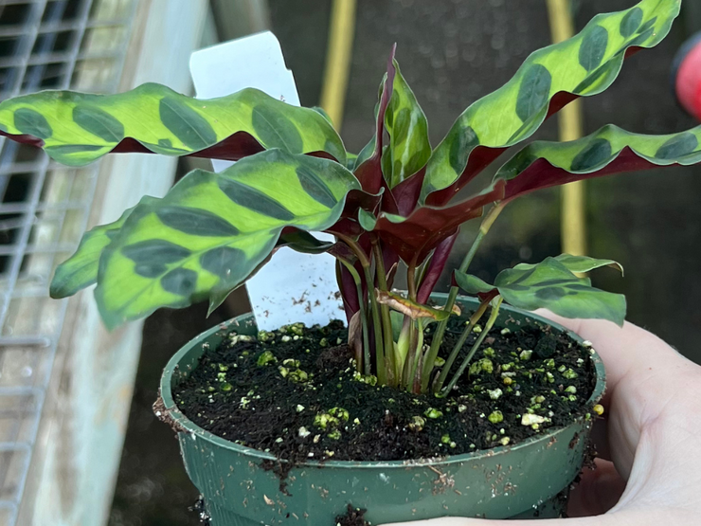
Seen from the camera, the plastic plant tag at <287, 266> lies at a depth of thirty-nine centimetres.
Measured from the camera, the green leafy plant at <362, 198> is thirty-three centimetres away.
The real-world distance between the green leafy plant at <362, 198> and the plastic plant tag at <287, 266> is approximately six centimetres.
